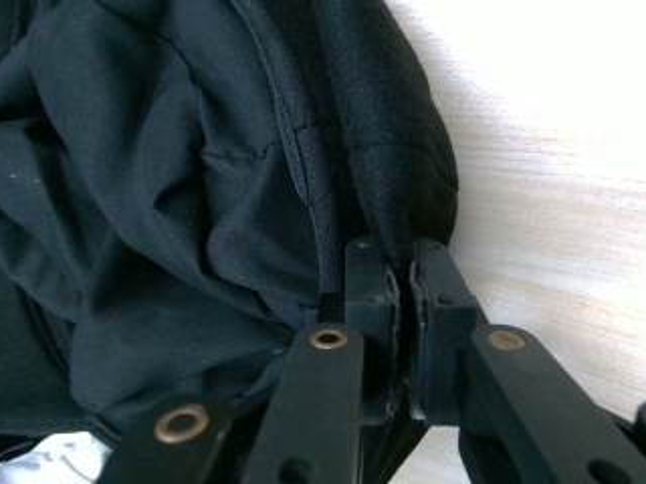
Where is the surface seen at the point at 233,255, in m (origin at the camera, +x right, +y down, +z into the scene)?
(-0.020, 0.003, 0.101)

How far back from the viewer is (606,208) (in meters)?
0.117

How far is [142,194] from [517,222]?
0.108 metres

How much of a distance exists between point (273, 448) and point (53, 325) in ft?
0.612

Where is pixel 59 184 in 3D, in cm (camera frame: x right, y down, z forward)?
(-10.1, -2.2, 17.5)

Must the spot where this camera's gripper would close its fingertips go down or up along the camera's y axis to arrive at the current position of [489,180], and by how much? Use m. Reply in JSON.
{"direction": "up", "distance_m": 0.026}

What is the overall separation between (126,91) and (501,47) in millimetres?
113

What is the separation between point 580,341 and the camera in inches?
4.91

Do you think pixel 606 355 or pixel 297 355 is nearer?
pixel 297 355

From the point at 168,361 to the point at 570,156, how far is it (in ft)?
0.432

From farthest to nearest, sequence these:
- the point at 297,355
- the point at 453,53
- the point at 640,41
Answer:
the point at 453,53 → the point at 640,41 → the point at 297,355

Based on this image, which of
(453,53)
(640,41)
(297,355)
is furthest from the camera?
(453,53)

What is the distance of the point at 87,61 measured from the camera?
134 millimetres

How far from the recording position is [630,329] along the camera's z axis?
0.384 feet

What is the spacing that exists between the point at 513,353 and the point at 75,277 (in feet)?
0.540

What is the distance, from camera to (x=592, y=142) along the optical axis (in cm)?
11.7

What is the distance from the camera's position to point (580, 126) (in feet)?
0.389

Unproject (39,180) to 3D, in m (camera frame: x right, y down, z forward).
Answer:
(-0.106, -0.023, 0.172)

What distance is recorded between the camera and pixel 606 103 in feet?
0.376

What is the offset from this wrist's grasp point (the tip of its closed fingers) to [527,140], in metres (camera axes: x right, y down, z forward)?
(0.044, -0.037, 0.015)

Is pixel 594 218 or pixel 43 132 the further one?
pixel 43 132

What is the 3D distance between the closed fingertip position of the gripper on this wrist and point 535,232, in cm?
5.1

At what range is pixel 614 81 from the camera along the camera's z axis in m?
0.113

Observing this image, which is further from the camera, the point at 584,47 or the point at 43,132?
the point at 43,132

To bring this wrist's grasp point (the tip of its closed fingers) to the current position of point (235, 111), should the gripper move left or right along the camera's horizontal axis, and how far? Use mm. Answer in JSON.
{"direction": "left", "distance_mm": 38}

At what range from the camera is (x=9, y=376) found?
0.644 feet
